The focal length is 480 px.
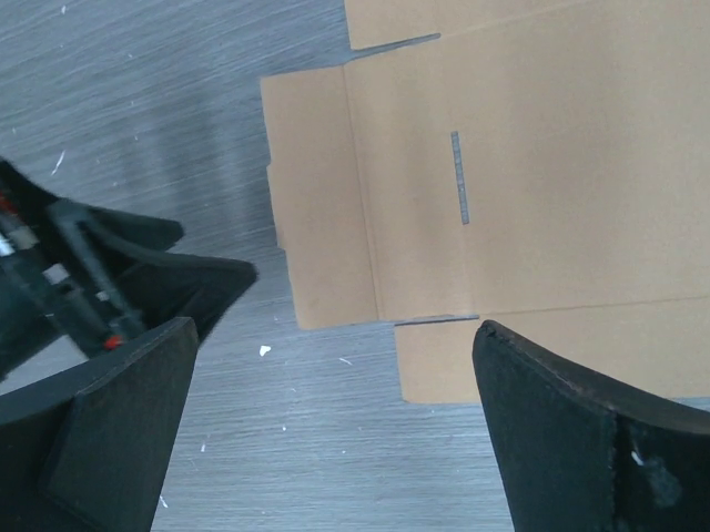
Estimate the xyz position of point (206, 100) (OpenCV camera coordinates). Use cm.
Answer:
(-11.1, -12.4, 35.6)

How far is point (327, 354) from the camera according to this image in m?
0.352

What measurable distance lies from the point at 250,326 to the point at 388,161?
0.162 metres

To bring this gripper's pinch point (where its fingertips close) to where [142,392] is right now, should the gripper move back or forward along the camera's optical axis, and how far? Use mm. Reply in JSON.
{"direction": "back", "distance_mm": 40}

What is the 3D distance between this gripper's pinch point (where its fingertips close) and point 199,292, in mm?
131

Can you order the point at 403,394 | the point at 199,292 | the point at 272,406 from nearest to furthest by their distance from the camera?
the point at 199,292, the point at 403,394, the point at 272,406

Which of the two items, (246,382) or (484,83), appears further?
(246,382)

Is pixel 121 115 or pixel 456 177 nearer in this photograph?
pixel 456 177

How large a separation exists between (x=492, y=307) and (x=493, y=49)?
0.533ft

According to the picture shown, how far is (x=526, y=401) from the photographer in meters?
0.109

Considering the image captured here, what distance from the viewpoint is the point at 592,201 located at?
0.293 metres

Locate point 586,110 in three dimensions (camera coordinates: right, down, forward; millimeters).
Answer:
(138, -93, 289)

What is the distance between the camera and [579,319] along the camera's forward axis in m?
0.302

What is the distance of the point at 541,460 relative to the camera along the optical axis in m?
0.100

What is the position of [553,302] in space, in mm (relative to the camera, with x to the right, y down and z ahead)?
(125, 23, 306)

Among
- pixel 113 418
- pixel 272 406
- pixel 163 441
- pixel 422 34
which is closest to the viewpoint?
pixel 113 418

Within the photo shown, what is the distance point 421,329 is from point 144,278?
182 millimetres

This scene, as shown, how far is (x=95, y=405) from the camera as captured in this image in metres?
0.088

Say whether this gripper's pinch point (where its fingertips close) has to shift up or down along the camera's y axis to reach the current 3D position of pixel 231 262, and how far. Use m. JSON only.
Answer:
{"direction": "up", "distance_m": 0.022}

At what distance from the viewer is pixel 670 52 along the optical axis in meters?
0.275

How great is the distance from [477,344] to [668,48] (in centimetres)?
24.0

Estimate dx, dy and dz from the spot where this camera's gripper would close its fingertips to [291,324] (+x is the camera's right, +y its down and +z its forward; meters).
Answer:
(-0.040, 0.024, 0.208)

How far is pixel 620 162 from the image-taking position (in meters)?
0.287

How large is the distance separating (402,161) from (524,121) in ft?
0.259

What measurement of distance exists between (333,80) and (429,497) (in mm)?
301

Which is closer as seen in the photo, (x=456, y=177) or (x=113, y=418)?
(x=113, y=418)

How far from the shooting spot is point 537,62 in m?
0.294
